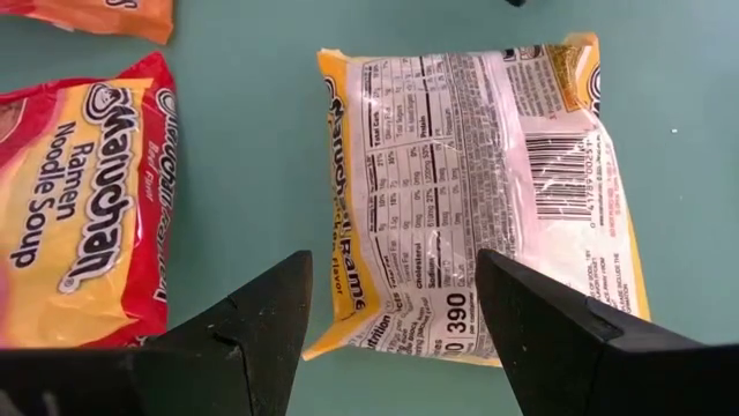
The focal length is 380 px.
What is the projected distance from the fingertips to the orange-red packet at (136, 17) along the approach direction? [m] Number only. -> 0.103
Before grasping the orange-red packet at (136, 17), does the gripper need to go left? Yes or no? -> yes
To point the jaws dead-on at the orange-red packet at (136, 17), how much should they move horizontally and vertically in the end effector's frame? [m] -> left 0.121 and up 0.079
